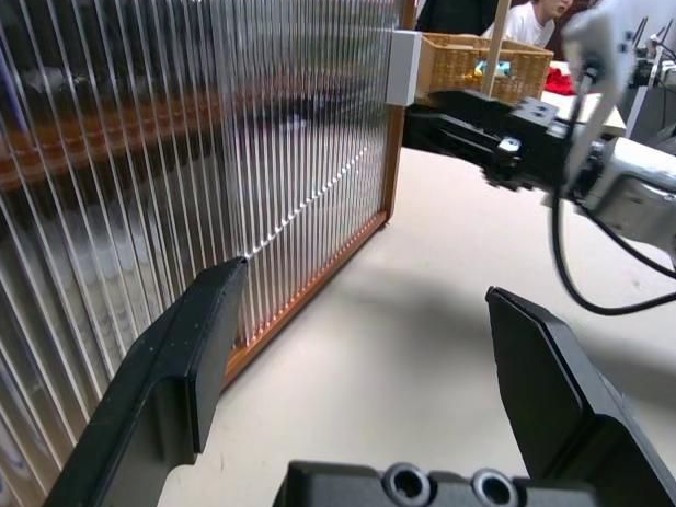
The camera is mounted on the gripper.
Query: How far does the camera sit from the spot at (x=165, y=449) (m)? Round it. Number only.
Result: 0.07
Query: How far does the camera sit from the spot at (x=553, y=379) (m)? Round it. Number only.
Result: 0.08
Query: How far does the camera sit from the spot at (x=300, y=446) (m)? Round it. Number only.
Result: 0.24
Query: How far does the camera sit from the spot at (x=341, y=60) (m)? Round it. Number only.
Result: 0.27
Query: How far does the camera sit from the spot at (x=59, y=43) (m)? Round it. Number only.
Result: 0.13
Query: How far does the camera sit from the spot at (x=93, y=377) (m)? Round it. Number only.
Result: 0.17
